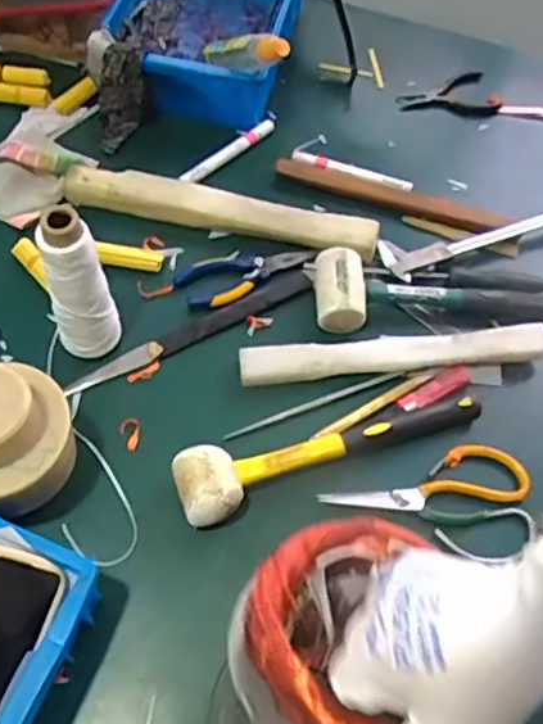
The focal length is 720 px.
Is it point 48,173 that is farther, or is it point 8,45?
point 8,45

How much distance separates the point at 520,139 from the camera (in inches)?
35.48

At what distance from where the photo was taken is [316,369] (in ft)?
2.231

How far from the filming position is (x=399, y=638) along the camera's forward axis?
0.328 meters

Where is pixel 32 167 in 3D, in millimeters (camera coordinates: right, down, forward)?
(-257, -209, 775)

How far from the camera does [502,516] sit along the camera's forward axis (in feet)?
2.069

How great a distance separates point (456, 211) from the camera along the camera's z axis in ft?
2.637

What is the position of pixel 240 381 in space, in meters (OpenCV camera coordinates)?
(-0.029, 0.019, 0.687)

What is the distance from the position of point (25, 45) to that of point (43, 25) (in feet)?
0.131

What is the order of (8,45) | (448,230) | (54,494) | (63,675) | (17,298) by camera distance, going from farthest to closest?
(8,45) > (448,230) > (17,298) > (54,494) > (63,675)

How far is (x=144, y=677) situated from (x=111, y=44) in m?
0.639

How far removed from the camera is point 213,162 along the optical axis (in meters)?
0.813

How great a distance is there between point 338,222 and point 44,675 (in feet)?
1.646

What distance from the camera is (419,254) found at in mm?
769

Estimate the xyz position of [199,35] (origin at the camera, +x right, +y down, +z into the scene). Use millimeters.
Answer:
(-93, -424, 933)

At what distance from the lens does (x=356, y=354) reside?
0.688m

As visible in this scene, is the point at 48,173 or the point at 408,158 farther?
the point at 408,158

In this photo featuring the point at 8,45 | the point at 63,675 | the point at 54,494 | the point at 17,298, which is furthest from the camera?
the point at 8,45

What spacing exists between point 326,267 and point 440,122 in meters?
0.313

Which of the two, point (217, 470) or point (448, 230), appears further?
point (448, 230)

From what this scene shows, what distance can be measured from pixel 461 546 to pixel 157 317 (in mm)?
356

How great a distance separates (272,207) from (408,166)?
0.207 meters

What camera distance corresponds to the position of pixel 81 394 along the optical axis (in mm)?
665
